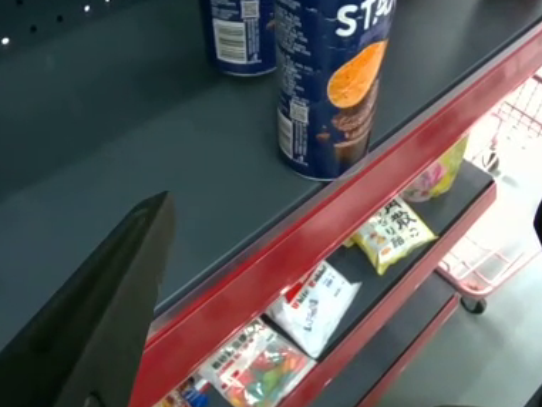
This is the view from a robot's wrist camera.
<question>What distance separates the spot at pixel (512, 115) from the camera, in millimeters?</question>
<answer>821 mm.</answer>
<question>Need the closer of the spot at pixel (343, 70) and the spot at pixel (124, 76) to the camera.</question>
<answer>The spot at pixel (343, 70).</answer>
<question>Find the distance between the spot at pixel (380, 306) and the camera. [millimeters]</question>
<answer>735 mm.</answer>
